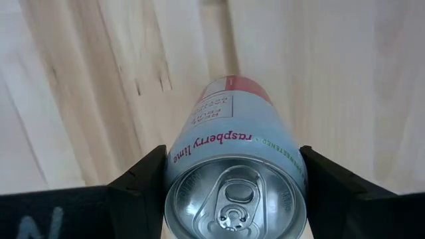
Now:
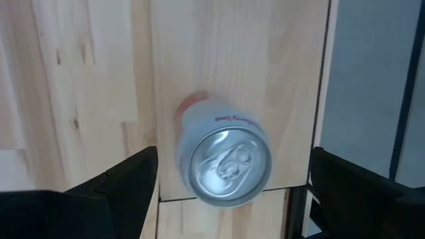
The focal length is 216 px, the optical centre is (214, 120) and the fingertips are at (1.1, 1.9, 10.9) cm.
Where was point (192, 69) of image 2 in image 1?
[282, 74]
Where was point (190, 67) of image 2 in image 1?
[281, 72]
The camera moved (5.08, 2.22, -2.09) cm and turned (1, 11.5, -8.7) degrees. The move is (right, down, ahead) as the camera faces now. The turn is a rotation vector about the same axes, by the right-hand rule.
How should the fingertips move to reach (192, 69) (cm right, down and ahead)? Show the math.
Same point in image 1: (282, 74)
Lens distortion: small
With the camera's turn undone = (282, 74) rotated by (-1, -11.5, 8.7) degrees = (242, 87)
Shift in x = 242 - 192 = 50 px
Pixels from centre = 242 - 214 = 28 px
Depth = (focal length × move right - pixels from centre × move ahead) / shift = (216 × 5.08 - 28 × (-2.09)) / 50 = (1097.28 - (-58.52)) / 50 = 1155.8 / 50 = 23.1 cm
Right of the camera = (x - centre x) × depth / focal length = (192 - 214) × 23.1 / 216 = -2.4 cm
Down from the camera = (y - centre y) × depth / focal length = (69 - 120) × 23.1 / 216 = -5.5 cm
From the fingertips = (right, down, depth) - fingertips = (-2.4, -5.5, 23.1) - (1.1, 1.9, 10.9) = (-3.5, -7.4, 12.2) cm
If I closed now, would that point be between the fingertips? no
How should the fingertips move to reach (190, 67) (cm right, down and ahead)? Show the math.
Same point in image 1: (281, 72)
Lens distortion: small
With the camera's turn undone = (281, 72) rotated by (-1, -11.5, 8.7) degrees = (242, 85)
Shift in x = 242 - 190 = 52 px
Pixels from centre = 242 - 214 = 28 px
Depth = (focal length × move right - pixels from centre × move ahead) / shift = (216 × 5.08 - 28 × (-2.09)) / 52 = (1097.28 - (-58.52)) / 52 = 1155.8 / 52 = 22.2 cm
Right of the camera = (x - centre x) × depth / focal length = (190 - 214) × 22.2 / 216 = -2.5 cm
Down from the camera = (y - centre y) × depth / focal length = (67 - 120) × 22.2 / 216 = -5.4 cm
From the fingertips = (right, down, depth) - fingertips = (-2.5, -5.4, 22.2) - (1.1, 1.9, 10.9) = (-3.6, -7.3, 11.3) cm
If I closed now, would that point be between the fingertips? no
